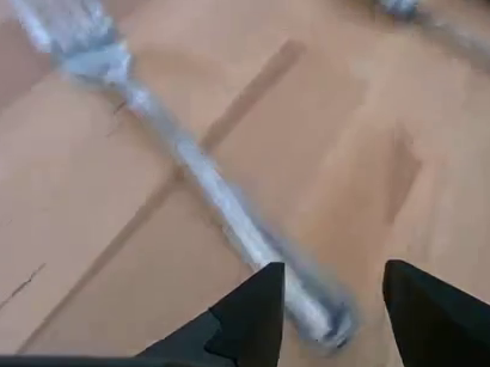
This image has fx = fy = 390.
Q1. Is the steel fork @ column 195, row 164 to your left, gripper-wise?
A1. yes

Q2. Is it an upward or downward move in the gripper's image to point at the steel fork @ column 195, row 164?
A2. up

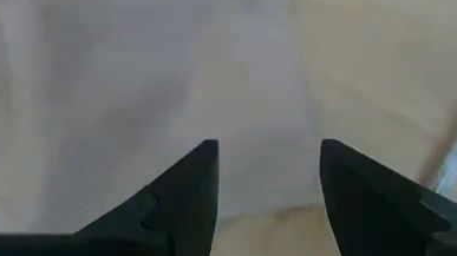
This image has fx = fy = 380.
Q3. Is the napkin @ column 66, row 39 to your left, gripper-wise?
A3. yes

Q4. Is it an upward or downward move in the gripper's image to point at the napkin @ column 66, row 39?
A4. up

